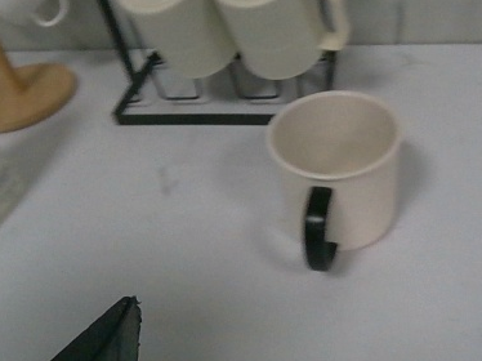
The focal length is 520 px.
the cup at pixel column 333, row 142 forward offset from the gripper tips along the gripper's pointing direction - 12 in.
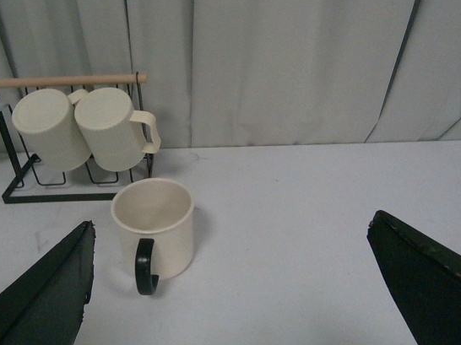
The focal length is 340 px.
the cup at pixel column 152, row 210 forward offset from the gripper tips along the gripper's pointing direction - 10 in.
